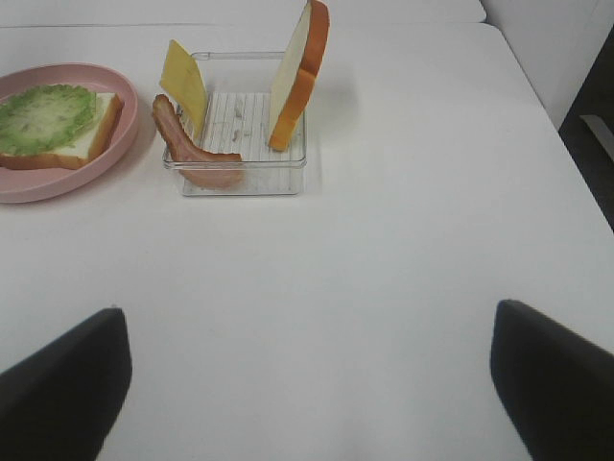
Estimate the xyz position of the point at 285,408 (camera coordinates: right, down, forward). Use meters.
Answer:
(-0.015, 0.138, 0.342)

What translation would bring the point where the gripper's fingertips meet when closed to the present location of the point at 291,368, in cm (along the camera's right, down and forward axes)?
(-1.2, 8.5, 24.1)

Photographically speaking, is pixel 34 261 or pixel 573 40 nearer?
pixel 34 261

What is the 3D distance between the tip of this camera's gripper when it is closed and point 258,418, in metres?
0.248

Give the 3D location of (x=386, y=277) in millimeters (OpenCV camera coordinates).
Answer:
(69, 55, 415)

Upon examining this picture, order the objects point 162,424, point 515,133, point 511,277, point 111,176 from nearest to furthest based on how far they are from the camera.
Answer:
point 162,424
point 511,277
point 111,176
point 515,133

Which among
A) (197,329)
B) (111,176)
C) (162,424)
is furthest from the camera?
(111,176)

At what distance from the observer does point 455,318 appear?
1.276 feet

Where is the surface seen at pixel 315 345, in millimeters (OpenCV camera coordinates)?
(6, 103, 374)

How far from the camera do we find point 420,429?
1.091ft

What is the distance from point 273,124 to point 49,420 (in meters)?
0.436

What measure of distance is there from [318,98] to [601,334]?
378 mm

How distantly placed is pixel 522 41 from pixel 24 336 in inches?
25.14

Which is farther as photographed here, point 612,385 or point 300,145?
point 300,145

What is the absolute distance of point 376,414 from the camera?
339mm

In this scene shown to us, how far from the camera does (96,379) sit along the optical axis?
10.2 centimetres

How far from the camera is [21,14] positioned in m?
0.715

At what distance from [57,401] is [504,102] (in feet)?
1.927

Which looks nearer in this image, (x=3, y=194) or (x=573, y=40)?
(x=3, y=194)

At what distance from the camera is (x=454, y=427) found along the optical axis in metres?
0.333

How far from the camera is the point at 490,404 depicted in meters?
0.344

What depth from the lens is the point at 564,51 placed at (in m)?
0.522

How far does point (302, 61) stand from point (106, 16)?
0.428 metres

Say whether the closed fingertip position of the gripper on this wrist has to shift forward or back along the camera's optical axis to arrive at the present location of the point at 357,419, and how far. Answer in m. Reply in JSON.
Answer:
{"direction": "forward", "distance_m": 0.217}

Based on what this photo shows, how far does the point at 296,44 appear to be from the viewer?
47.2cm

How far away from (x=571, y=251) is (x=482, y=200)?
8.9cm

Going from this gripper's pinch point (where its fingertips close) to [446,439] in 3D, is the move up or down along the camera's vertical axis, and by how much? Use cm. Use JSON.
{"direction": "down", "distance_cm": 12.2}
